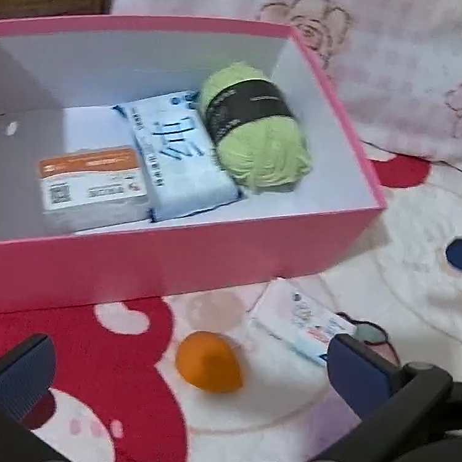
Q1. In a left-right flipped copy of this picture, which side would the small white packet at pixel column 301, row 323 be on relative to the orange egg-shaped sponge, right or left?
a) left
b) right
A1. a

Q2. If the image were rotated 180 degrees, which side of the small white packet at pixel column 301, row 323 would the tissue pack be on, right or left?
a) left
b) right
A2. b

